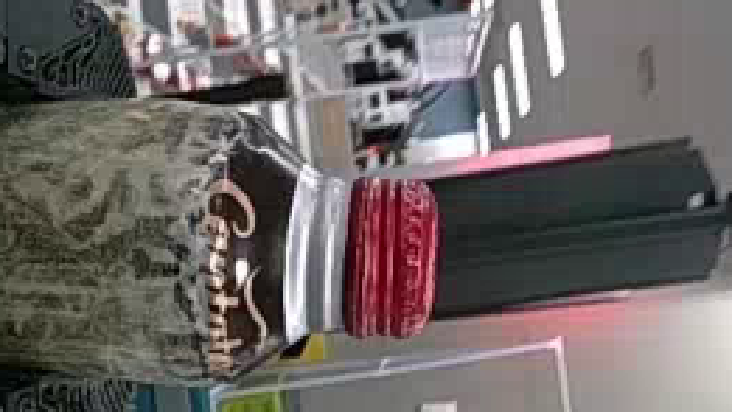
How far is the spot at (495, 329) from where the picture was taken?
2.14 m
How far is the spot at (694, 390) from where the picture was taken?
2.03 m
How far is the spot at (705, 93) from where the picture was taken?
3.17 m
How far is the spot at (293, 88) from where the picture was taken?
1.82 m
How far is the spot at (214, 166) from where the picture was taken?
0.12 m
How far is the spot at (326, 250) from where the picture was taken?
0.14 m
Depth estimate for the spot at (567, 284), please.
1.46 m
